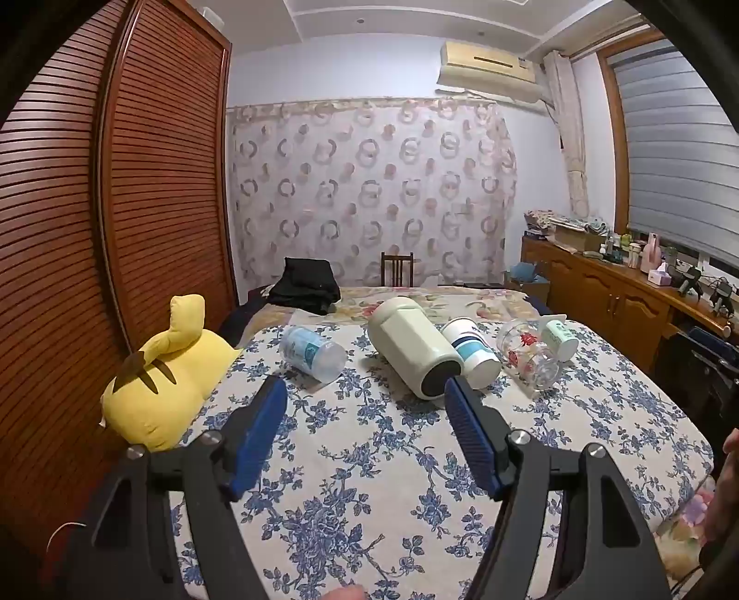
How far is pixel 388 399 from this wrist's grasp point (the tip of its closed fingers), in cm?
21.4

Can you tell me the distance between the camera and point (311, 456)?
0.245 metres

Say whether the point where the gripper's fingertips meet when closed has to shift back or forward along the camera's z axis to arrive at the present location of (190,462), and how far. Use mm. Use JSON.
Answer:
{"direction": "back", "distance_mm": 73}

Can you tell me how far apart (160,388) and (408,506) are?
538mm

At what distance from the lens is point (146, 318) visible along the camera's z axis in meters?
0.659

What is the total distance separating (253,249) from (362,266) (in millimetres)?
894

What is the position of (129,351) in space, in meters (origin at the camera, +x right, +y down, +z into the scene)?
(-0.669, 0.124, 0.580)

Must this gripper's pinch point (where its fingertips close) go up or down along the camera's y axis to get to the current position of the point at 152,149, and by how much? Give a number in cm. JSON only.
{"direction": "up", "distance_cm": 53.2}

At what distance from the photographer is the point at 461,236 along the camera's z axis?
6.865ft

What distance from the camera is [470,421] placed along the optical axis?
8.2 centimetres

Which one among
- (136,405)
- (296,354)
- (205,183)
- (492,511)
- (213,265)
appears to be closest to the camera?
(492,511)

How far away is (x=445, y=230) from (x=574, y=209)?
3.595ft

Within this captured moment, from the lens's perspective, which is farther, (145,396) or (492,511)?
(145,396)

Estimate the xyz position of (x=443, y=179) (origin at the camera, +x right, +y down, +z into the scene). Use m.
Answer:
(0.573, -0.967, 1.949)

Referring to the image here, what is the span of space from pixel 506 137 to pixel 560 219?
78.7 cm

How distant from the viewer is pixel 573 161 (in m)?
1.539

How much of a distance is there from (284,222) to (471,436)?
2206 mm

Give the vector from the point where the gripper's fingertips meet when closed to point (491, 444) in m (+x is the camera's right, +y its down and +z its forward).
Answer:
(0.035, 0.004, -0.062)

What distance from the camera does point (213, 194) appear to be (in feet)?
3.460

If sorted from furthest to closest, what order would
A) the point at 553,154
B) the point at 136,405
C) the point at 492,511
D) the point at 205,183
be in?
the point at 553,154 → the point at 205,183 → the point at 136,405 → the point at 492,511

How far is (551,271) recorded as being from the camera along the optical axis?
1738mm

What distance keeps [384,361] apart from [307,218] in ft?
6.146

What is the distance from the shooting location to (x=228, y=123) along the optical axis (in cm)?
173.4

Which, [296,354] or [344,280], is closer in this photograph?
[296,354]

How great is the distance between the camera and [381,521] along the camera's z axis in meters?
0.178

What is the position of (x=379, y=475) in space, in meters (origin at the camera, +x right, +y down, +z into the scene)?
(0.011, 0.153, 0.225)

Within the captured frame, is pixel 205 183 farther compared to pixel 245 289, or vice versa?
pixel 245 289
